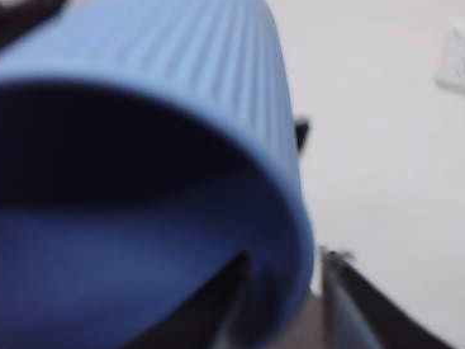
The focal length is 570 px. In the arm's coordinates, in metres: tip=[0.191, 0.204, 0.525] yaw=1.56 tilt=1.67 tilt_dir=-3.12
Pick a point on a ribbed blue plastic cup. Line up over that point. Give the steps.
Ribbed blue plastic cup: at (71, 183)
Spot straight below the gripper: (295, 267)
Gap right in the picture ~ -0.064 m
Gap up in the picture ~ 0.033 m
Picture right, in the arm's axes = (cos(yaw), sin(yaw)) = (cos(1.56), sin(1.56)) = (0.011, 1.000)
Picture up, in the arm's axes = (-sin(yaw), cos(yaw)) = (-1.000, 0.011)
Move = gap right * picture right + gap up * picture up = -0.064 * (0.011, 1.000) + 0.033 * (-1.000, 0.011) = (-0.034, -0.064) m
Target = tip + move = (0.191, 0.204) + (-0.034, -0.064) = (0.157, 0.140) m
Distance to move = sqrt((-0.034)**2 + (-0.064)**2) = 0.072 m
Lined up already (within 0.02 m)? 0.072 >= 0.02, so no
